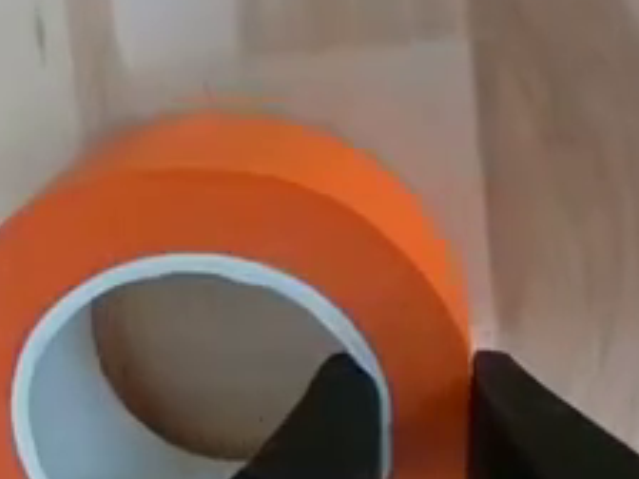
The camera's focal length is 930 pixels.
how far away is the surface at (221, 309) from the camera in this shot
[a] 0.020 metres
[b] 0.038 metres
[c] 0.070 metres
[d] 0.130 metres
[d] 0.130 metres
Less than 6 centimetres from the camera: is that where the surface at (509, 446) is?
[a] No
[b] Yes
[a] No
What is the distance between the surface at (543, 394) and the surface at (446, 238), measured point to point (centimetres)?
3.2 centimetres
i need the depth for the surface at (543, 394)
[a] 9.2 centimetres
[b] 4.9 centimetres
[a] 9.2 centimetres
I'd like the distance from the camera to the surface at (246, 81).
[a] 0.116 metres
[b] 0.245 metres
[a] 0.116 metres
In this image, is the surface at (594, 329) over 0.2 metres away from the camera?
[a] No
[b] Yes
[a] No
